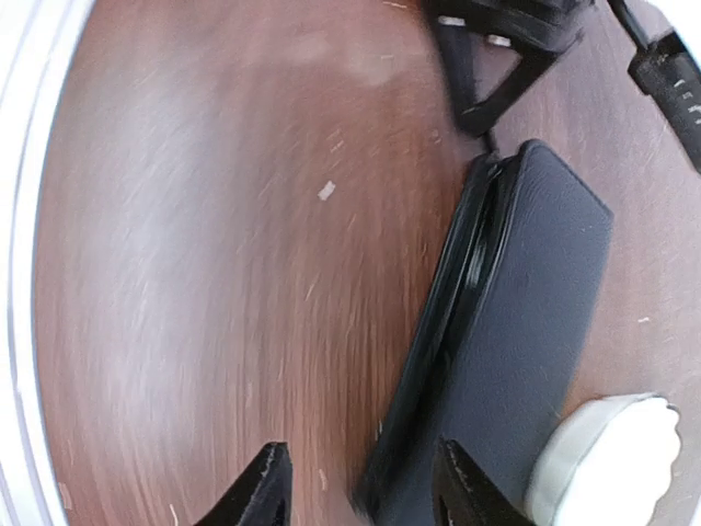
### Can you tell me whether the spot at pixel [512, 410] or the spot at pixel [191, 382] is closer to the camera?
spot at pixel [191, 382]

### What's the distance from my viewpoint to the spot at pixel [165, 273]? Use cm. Round it. Just the number.
16

### Give the depth of the spot at pixel [597, 103] relative to the camera. Use cm. Round it. Just the number.
24

### Camera-to-spot at pixel [533, 321] range? Use cm. Round it. Just the number.
18

### Say how far the spot at pixel [629, 227] is from the spot at pixel [108, 277]. Use cm. Round it. Just the number.
35

### Please tell me the depth of the spot at pixel [108, 277] as seen from the camera. Use cm. Round it. Just the number.
15

### 20 cm — is the spot at pixel [629, 227] closer than that to the camera? Yes or no?
No

### Estimate the distance that separates the spot at pixel [165, 273] and the spot at pixel [191, 382]. Use cm. Round it. Just the number.
5

